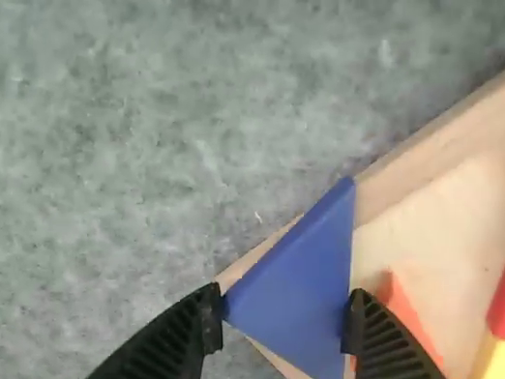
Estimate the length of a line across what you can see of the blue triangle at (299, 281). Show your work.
True span ≈ 2.9 cm
Endpoints: (241, 278), (348, 285)
Apparent span = √((348 − 241)² + (285 − 278)²) = 107 px
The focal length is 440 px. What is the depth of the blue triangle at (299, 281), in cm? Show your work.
Depth = focal length × true span ÷ apparent span = 440 × 2.9 ÷ 107 = 11.9 cm
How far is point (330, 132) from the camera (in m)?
0.121
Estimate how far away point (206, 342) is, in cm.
11.1
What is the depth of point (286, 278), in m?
0.116
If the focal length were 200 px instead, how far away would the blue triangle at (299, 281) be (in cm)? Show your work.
Depth = focal length × true span ÷ apparent span = 200 × 2.9 ÷ 107 = 5.4 cm
